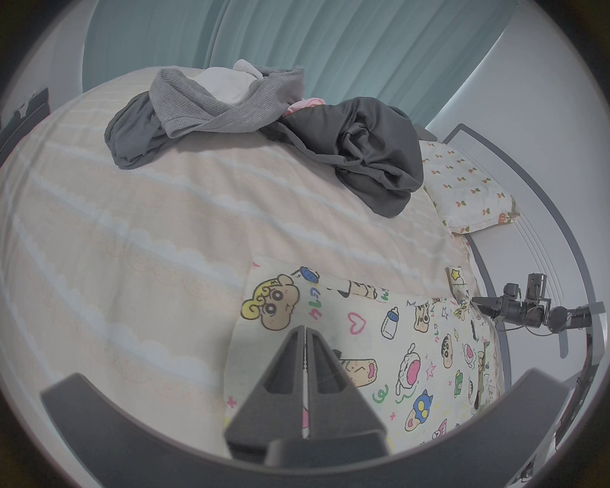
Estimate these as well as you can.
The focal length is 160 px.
- Depth to the spot at 428,260, please. No need to be exact.
- ~0.29 m
- What's the depth to the spot at 356,141? No need to be exact.
- ~0.23 m
- Now determine: the spot at 332,275 or the spot at 340,351, which is farther from the camera?
- the spot at 332,275
- what is distance of the spot at 322,179 to the camera
No need to be exact.
- ~0.28 m
- please estimate depth for the spot at 417,166
No need to be exact.
- ~0.23 m
- Find the depth of the spot at 250,308. No need to be exact.
- ~0.12 m
